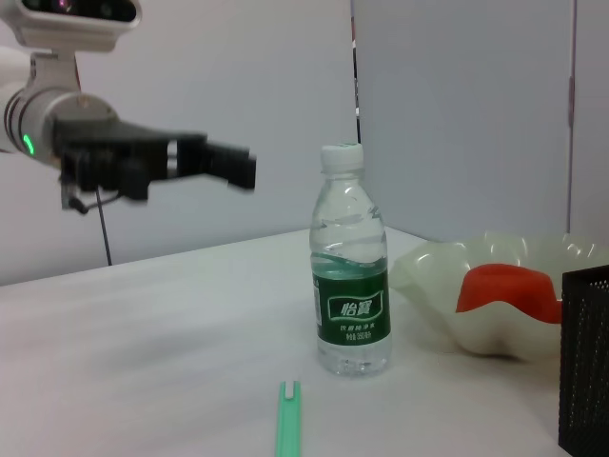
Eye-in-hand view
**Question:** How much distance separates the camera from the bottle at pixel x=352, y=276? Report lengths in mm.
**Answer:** 427 mm

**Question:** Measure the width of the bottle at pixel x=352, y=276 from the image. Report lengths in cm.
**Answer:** 5.8 cm

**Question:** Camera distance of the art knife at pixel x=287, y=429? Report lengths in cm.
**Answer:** 37.4 cm

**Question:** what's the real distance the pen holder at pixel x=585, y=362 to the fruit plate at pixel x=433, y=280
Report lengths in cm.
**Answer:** 25.9 cm

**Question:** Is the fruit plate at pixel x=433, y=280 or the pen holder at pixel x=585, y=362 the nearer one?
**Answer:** the pen holder

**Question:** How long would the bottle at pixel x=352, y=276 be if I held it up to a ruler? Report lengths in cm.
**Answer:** 17.7 cm

